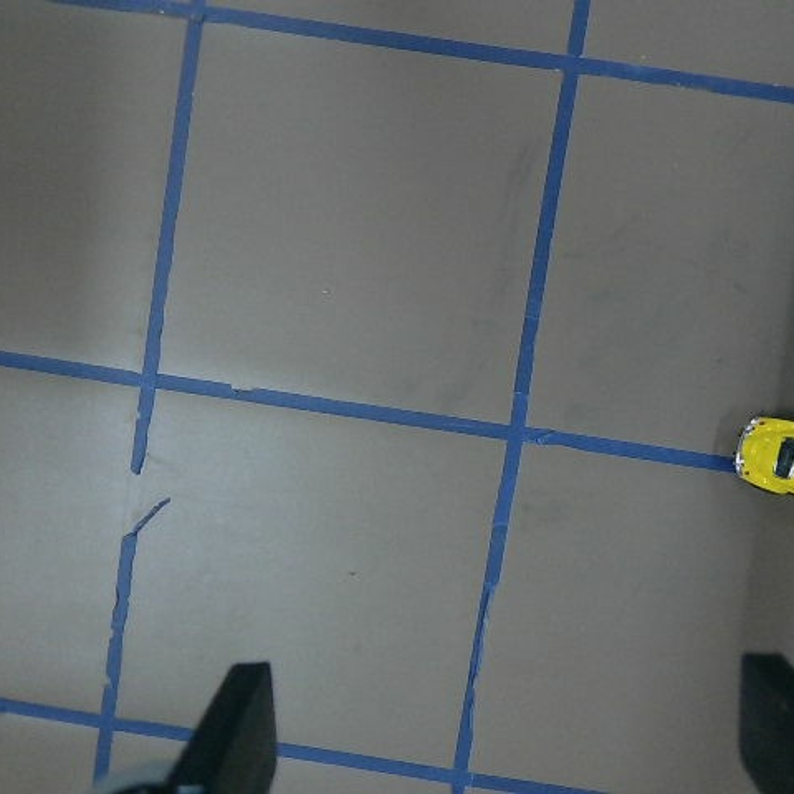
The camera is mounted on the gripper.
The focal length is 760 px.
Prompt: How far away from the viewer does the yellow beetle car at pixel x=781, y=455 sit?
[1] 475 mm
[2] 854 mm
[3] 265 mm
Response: [1]

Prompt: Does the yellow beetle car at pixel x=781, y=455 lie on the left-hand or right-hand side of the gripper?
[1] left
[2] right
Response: [2]

